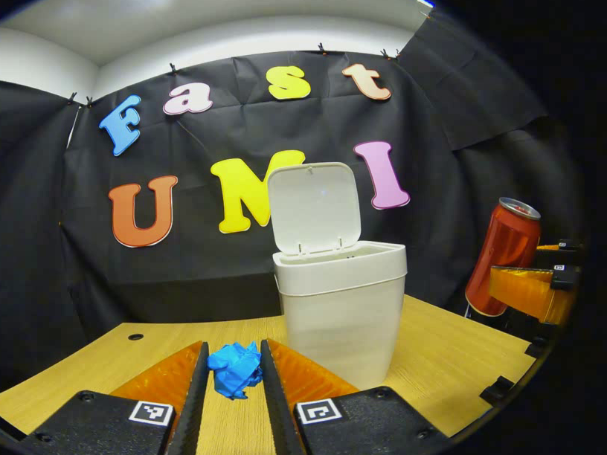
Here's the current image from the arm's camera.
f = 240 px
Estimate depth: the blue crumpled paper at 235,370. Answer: Approx. 10.6 cm.
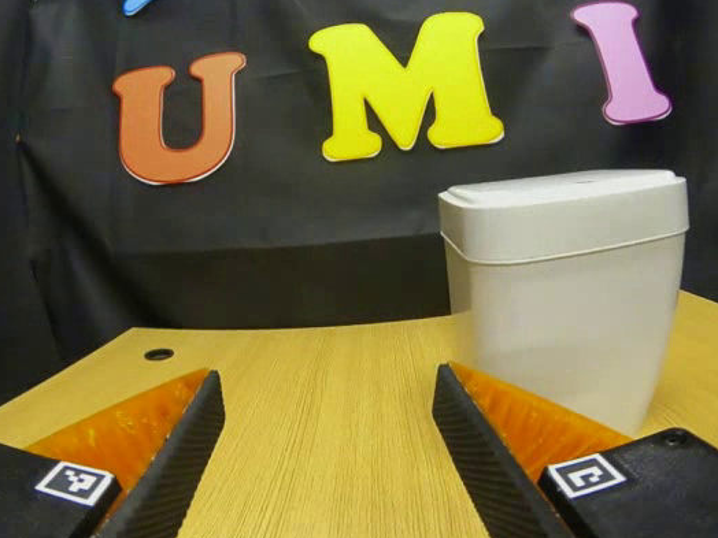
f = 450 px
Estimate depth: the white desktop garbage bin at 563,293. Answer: Approx. 27.4 cm.
